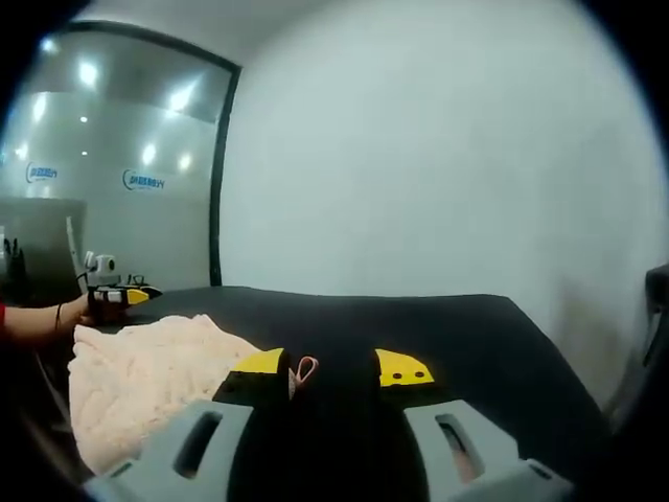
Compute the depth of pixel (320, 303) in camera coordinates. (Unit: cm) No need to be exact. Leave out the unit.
55
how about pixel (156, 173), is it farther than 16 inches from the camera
yep
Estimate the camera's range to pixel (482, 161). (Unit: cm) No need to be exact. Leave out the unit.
46
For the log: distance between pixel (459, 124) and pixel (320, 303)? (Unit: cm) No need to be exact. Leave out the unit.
64
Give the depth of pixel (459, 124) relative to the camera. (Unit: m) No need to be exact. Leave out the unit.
0.48
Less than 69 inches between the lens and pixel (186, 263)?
yep
